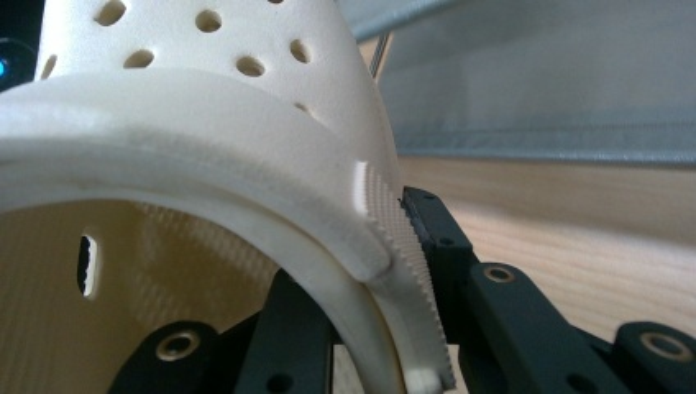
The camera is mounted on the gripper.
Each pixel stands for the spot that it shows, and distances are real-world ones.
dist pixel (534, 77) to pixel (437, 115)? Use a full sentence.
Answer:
Pixel (437, 115) lies at a distance from pixel (534, 77) of about 112 millimeters.
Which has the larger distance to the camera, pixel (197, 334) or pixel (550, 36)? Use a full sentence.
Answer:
Looking at pixel (197, 334) and pixel (550, 36), the one further back is pixel (550, 36).
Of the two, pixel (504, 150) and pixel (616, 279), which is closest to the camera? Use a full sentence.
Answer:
Of the two, pixel (504, 150) and pixel (616, 279), the one nearest the camera is pixel (616, 279).
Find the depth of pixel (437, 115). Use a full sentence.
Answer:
The distance from the camera to pixel (437, 115) is 416 millimeters.
